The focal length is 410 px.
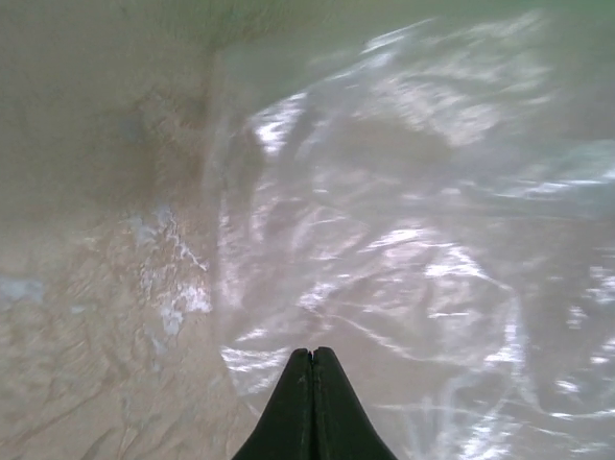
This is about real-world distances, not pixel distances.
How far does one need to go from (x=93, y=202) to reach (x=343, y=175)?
8.1 cm

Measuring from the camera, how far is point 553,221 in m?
0.168

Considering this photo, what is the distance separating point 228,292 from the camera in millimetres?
147

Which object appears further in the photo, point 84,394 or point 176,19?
point 84,394

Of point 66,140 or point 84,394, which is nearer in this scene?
point 66,140

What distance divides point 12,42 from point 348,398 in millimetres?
122

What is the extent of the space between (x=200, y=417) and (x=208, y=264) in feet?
0.224

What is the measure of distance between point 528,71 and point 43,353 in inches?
7.77

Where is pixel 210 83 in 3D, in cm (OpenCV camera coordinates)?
(-2.9, -4.4, 12.2)

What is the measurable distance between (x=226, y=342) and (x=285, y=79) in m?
0.097

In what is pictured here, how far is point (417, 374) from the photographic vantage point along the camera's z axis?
0.591 feet

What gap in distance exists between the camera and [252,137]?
130 mm

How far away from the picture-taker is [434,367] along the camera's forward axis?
0.181m

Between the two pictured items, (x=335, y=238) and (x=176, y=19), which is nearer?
(x=176, y=19)

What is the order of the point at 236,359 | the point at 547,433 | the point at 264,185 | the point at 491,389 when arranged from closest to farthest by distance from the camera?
the point at 264,185, the point at 236,359, the point at 491,389, the point at 547,433

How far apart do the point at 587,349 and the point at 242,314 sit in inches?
6.89

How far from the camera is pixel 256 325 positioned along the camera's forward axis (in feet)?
0.509

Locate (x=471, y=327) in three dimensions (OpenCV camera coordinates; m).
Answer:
(0.072, 0.043, 0.178)

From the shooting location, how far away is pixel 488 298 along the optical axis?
0.175 meters

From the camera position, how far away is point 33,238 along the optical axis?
0.125m

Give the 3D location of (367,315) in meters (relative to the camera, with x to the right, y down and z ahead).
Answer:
(0.024, 0.034, 0.163)

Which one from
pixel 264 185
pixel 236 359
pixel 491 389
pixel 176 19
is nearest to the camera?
pixel 176 19

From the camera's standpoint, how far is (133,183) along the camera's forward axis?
0.414 ft
